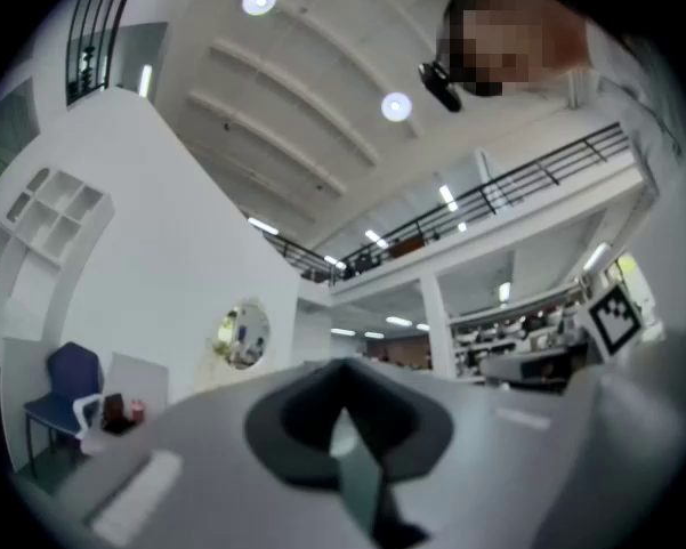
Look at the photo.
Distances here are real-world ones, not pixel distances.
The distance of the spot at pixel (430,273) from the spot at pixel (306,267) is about 2.89 meters.
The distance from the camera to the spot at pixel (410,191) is 4.84 meters.
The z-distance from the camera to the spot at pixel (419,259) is 2.71 meters.
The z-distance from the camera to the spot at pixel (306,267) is 4.29 meters.
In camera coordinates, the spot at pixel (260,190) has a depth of 4.99 meters.
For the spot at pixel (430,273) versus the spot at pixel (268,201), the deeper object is the spot at pixel (268,201).
